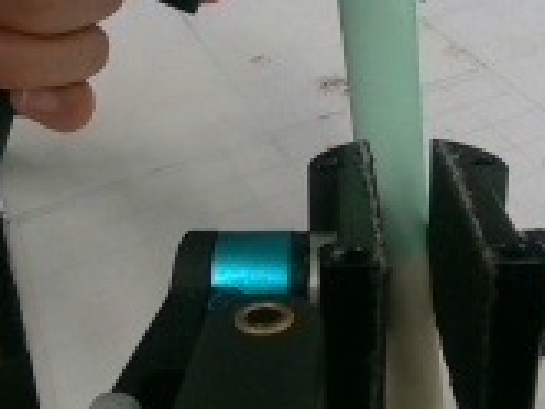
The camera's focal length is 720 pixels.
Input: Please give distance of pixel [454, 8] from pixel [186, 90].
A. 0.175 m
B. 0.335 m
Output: A
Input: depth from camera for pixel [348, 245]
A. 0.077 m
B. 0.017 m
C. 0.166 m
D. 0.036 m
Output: A
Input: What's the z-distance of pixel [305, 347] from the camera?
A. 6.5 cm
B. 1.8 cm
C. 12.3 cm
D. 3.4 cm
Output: A
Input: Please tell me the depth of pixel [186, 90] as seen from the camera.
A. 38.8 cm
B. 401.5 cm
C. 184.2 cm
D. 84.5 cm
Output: A
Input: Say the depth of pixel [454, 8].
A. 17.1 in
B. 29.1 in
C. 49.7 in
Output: A
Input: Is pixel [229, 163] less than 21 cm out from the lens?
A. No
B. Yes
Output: A
